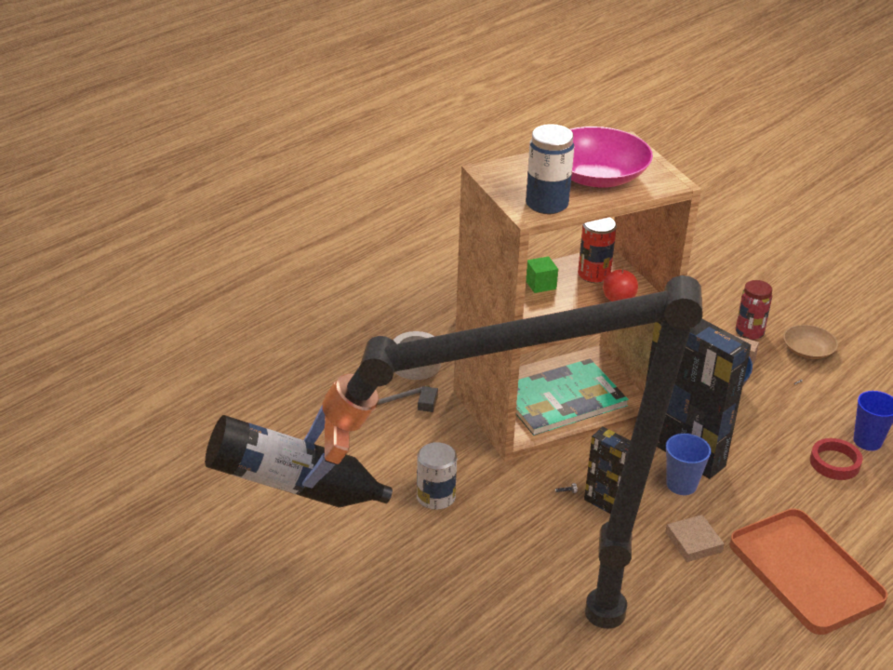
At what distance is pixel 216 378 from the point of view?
2.71 metres

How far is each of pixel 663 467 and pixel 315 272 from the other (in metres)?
0.99

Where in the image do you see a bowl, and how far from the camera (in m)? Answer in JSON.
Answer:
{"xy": [607, 156], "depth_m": 2.399}

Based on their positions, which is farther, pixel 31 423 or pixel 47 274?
pixel 47 274

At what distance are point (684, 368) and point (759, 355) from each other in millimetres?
467

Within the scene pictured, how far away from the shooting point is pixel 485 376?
250.8 cm

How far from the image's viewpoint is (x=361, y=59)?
400.8 centimetres

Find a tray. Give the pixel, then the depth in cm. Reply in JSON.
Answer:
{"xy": [808, 570], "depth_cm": 229.8}

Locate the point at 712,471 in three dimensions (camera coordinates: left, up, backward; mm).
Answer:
(-516, -265, -2480)

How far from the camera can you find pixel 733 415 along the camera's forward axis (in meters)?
2.43

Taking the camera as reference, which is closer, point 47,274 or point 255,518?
point 255,518

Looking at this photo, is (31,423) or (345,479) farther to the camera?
(31,423)

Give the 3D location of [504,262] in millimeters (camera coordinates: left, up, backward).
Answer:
(-104, 129, -2294)

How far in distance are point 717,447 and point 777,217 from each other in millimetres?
1050

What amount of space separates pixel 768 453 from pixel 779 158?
1264mm

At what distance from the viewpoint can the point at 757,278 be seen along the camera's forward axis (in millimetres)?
3063

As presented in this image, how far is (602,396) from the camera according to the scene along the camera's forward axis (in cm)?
263.3

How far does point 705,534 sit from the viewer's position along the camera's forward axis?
2.34m

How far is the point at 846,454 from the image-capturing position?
8.382ft
